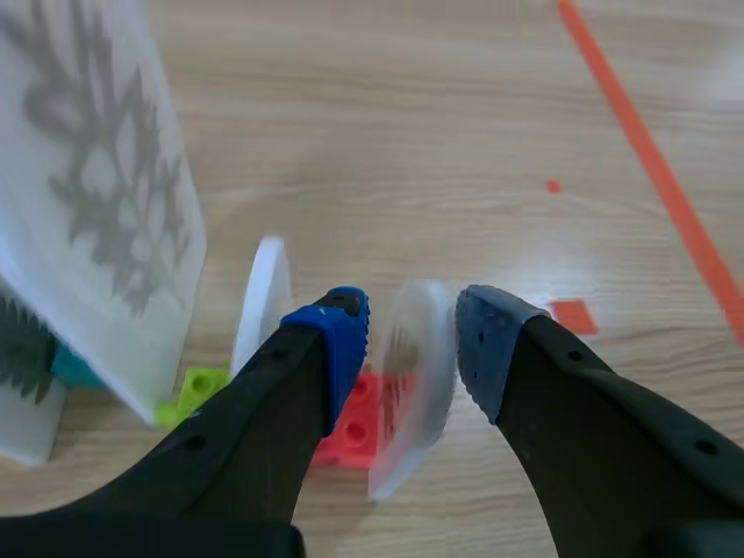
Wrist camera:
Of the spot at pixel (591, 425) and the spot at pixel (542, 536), the spot at pixel (591, 425) is higher.
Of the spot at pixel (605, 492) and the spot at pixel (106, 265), the spot at pixel (106, 265) is lower.
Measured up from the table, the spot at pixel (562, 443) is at 0.094 m.
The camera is 0.184 m above the table.
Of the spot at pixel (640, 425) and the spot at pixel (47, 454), the spot at pixel (640, 425) is higher.
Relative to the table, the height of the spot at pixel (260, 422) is 0.100 m.
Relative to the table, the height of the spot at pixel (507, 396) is 0.077 m.
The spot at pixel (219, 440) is 0.105 m above the table.
